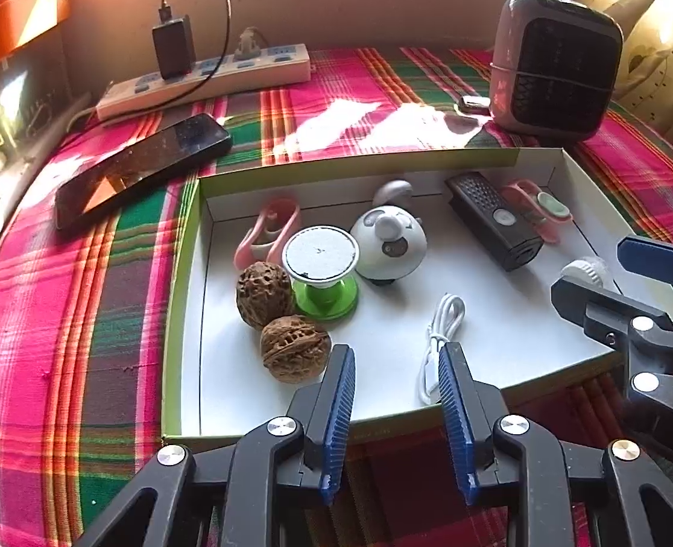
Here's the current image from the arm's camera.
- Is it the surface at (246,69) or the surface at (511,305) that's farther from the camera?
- the surface at (246,69)
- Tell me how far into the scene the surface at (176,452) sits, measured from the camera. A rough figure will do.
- approx. 3 inches
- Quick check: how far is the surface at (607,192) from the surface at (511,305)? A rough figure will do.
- approx. 6 inches
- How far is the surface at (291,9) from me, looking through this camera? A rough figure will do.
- approx. 17 inches
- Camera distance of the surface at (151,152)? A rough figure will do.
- approx. 11 inches
